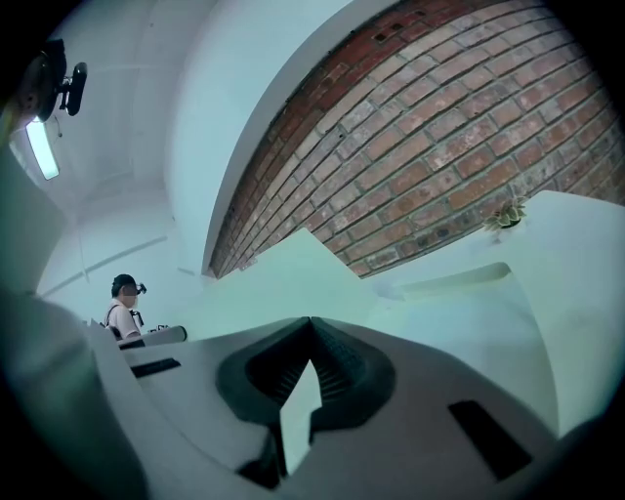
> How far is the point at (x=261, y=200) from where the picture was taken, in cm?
68.9 cm
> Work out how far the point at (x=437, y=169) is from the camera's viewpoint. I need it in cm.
28.7 cm
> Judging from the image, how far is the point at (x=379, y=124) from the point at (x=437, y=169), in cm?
19.8 cm
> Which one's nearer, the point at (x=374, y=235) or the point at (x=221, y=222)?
The point at (x=374, y=235)
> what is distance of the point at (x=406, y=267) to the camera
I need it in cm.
41.1 cm
